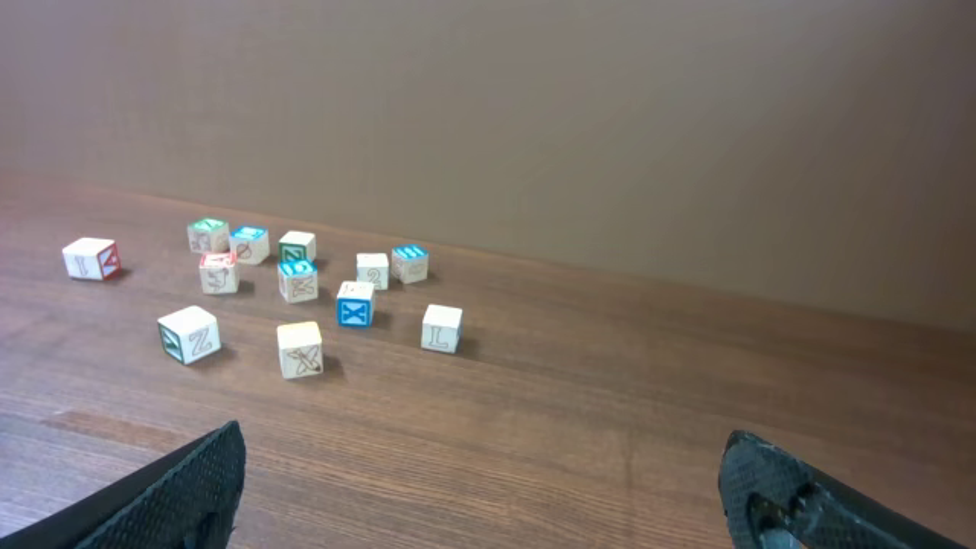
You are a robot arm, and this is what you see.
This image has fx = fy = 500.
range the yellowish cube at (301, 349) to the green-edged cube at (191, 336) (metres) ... 0.084
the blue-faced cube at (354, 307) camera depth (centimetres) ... 44.4
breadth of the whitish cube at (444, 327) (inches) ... 1.3
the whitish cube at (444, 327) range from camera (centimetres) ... 41.9
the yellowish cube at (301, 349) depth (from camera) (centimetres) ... 37.0
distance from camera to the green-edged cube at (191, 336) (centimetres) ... 37.0
